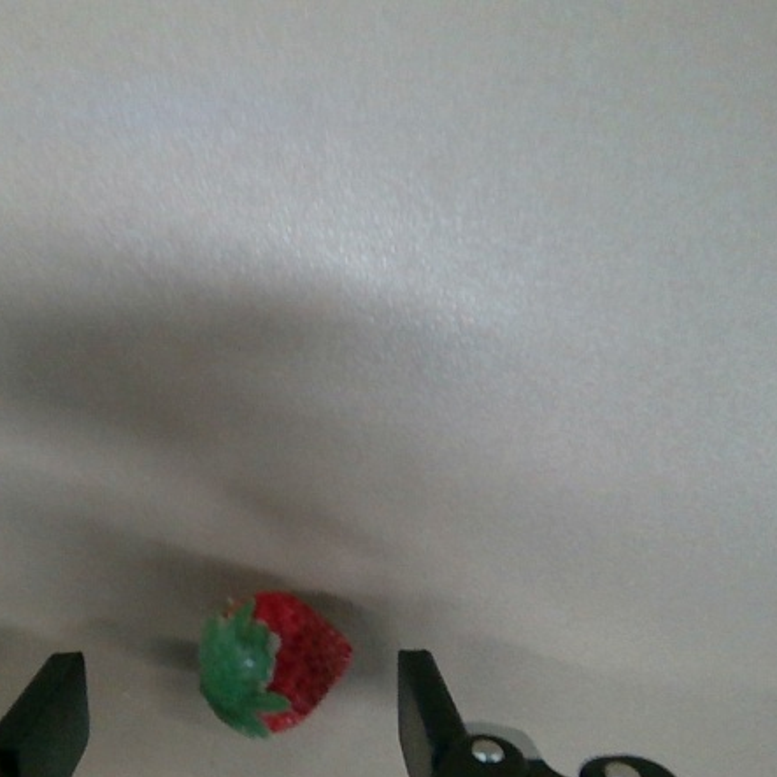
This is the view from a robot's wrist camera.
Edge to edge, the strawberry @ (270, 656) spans 31 mm.
